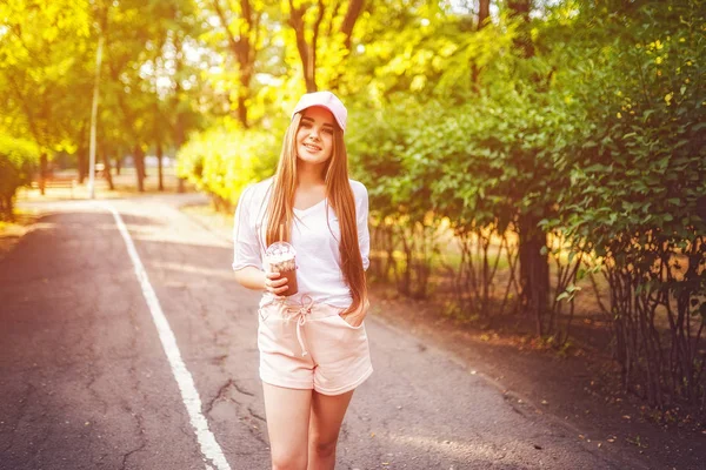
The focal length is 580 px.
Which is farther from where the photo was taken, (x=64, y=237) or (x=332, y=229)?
(x=64, y=237)

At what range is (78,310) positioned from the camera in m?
7.50

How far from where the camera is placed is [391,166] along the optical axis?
834 cm

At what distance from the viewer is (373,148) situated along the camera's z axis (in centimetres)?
816

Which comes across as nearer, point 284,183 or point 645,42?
point 284,183

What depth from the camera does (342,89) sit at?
13109 millimetres

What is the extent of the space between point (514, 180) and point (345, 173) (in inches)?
138

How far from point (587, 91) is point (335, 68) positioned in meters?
8.32

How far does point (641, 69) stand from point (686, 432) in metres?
2.72

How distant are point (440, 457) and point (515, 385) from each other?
1.59 metres

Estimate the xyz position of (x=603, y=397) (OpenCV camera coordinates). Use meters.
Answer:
(2.16, 1.41, 4.99)

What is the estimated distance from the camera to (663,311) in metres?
7.79

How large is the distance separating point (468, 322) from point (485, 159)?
2.30 meters

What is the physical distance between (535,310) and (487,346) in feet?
2.17

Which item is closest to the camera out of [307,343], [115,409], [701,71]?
[307,343]

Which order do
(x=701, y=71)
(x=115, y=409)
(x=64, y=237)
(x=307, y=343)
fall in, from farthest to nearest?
1. (x=64, y=237)
2. (x=115, y=409)
3. (x=701, y=71)
4. (x=307, y=343)

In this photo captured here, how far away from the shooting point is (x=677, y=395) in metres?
4.79

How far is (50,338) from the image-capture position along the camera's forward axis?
6328 millimetres

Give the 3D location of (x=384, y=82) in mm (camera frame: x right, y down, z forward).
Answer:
(663, -3238, 12297)

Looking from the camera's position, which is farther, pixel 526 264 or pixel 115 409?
pixel 526 264

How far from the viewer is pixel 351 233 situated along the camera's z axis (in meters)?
2.64

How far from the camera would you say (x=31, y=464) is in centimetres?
371

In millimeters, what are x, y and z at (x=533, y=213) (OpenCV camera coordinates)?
(1784, -215, 5715)
